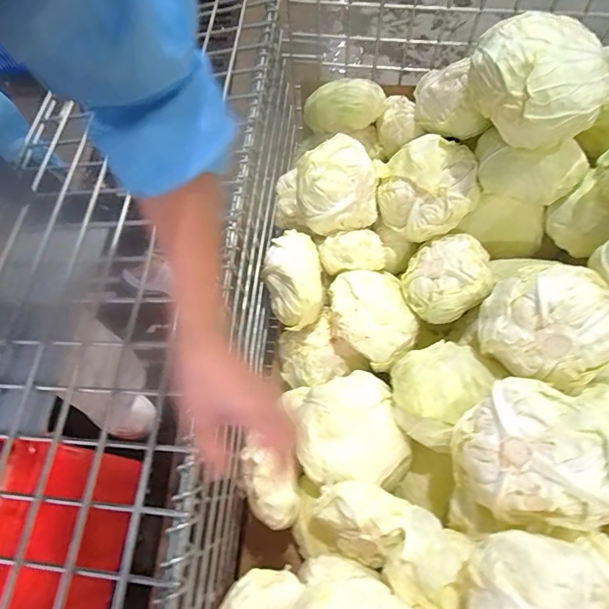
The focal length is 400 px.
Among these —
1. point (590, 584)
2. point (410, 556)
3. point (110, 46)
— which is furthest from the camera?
point (410, 556)

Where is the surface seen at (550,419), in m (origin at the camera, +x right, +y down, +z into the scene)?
(0.282, 0.131, 0.461)

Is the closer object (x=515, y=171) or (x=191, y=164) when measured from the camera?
(x=191, y=164)

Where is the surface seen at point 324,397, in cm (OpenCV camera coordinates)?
(3.0, 14.1, 60.9)

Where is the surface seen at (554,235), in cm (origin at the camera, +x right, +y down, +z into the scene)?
(40.9, -11.2, 65.7)

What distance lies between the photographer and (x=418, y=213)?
67.2 cm

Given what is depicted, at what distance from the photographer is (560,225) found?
631 mm

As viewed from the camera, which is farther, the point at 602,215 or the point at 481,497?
the point at 602,215

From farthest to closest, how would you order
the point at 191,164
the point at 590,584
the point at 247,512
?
the point at 247,512 > the point at 590,584 > the point at 191,164

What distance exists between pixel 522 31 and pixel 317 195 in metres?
0.345

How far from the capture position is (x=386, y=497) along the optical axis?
0.564 metres

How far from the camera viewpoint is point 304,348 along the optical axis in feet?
2.385

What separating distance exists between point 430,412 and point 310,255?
0.322 metres

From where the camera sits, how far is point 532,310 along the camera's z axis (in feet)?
1.723

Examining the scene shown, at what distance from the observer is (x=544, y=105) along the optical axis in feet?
1.697

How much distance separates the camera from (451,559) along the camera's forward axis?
48.9cm

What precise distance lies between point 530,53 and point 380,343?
17.30 inches

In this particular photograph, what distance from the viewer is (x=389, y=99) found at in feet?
2.472

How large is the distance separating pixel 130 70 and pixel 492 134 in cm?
62.2

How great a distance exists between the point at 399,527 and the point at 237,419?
1.141 ft

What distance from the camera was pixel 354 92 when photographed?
685 millimetres

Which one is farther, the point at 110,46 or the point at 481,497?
the point at 481,497

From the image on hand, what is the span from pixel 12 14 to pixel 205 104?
0.403ft
